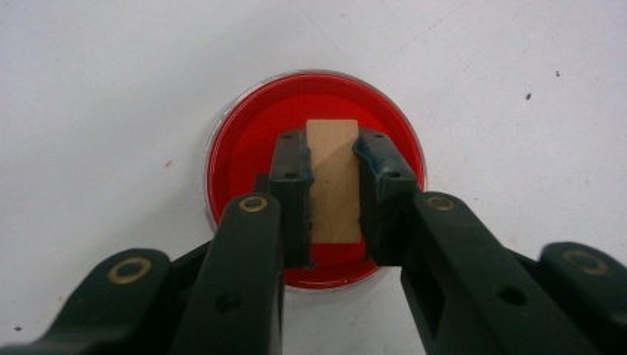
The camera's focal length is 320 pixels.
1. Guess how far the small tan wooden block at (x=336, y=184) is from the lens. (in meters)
0.101
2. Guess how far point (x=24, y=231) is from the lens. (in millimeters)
116
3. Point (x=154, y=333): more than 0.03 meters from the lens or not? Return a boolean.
True
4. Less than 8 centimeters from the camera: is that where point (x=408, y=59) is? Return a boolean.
False
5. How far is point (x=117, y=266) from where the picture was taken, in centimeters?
6.1
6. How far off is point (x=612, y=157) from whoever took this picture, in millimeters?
138
